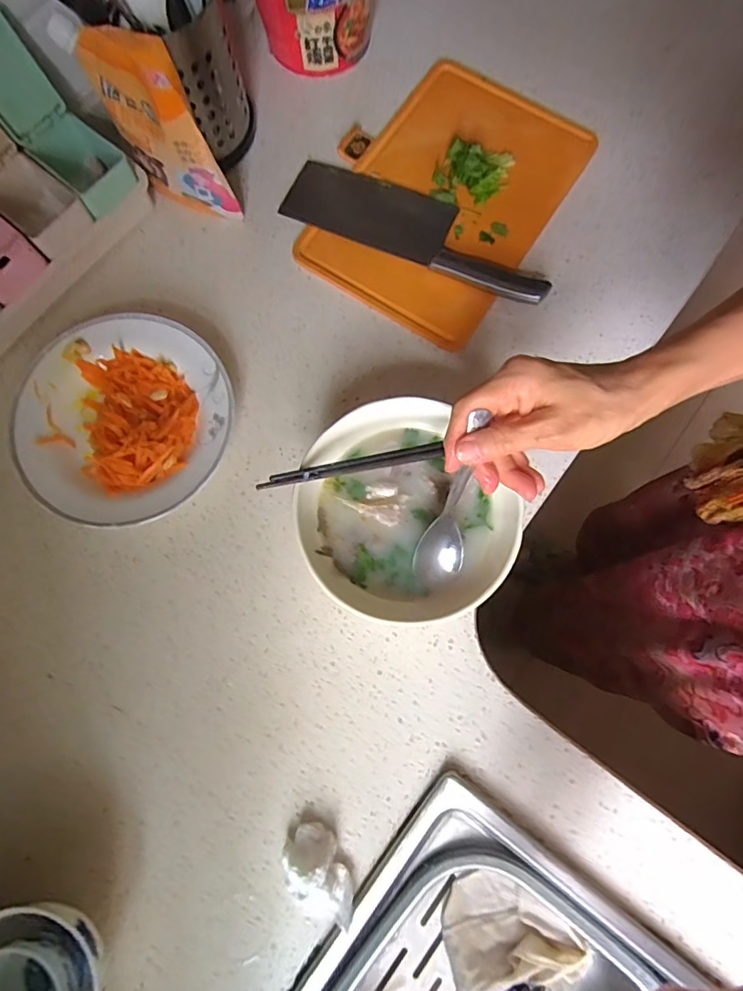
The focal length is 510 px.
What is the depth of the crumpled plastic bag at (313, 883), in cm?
39.1
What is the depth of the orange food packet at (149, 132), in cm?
45.1
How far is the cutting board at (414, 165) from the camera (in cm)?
52.6
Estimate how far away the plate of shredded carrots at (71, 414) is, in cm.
46.9
